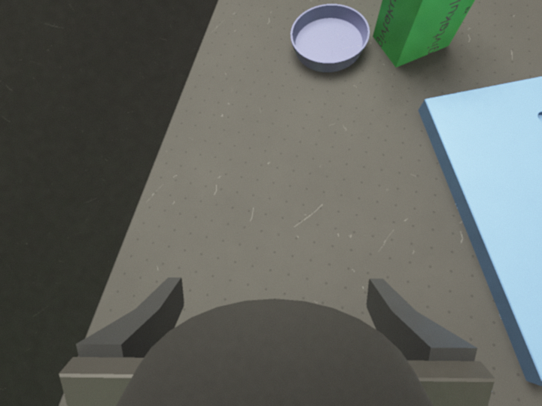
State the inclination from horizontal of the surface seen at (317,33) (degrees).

0

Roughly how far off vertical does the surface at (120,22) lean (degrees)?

0

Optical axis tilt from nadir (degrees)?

20

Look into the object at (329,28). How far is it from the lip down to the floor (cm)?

1.0

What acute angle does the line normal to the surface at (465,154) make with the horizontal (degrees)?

90

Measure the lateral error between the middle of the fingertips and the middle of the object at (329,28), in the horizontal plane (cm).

19.9

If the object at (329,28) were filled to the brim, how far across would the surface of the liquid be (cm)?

5.8

